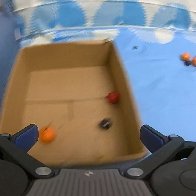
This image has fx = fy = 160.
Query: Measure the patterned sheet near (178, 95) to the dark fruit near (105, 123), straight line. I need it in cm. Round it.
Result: 29
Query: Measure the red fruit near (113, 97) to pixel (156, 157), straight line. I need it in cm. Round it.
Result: 35
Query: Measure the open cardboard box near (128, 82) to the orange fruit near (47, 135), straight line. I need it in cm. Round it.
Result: 22
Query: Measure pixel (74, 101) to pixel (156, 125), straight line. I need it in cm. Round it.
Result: 25
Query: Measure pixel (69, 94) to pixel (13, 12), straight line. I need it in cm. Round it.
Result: 50
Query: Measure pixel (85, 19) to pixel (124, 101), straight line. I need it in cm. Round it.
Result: 48
